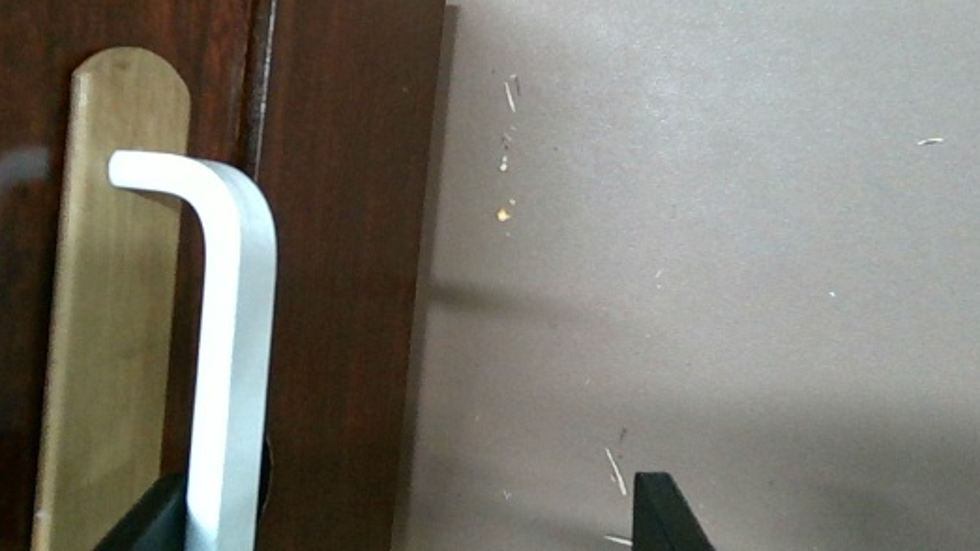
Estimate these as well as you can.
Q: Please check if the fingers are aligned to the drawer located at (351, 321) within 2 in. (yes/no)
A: yes
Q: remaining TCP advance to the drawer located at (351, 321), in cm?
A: approximately 6.6 cm
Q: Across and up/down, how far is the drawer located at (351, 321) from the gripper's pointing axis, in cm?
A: left: 2.6 cm and up: 2.3 cm
